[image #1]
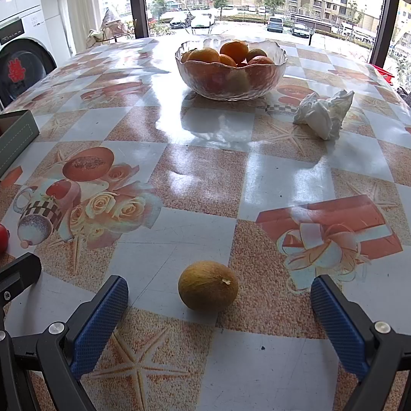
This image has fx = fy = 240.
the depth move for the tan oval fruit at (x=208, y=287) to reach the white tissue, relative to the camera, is farther
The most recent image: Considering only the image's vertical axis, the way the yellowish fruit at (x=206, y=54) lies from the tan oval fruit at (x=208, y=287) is up.
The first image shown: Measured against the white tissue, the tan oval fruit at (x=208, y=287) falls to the left in the image.
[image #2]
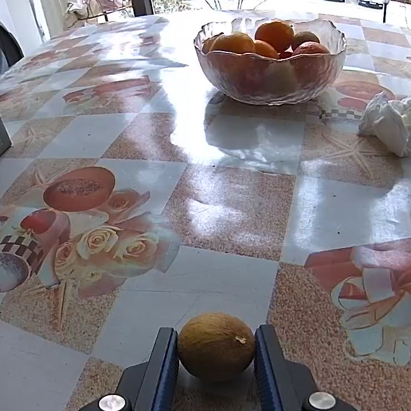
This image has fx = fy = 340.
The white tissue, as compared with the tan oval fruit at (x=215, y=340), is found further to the right in the image.
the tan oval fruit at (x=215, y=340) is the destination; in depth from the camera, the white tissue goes closer
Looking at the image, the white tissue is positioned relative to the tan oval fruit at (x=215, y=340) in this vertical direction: up.
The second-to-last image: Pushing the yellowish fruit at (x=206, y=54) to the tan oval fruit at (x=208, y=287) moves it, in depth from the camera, closer
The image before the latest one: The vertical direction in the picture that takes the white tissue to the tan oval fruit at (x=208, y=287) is down.
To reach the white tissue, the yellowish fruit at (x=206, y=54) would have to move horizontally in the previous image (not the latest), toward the right.
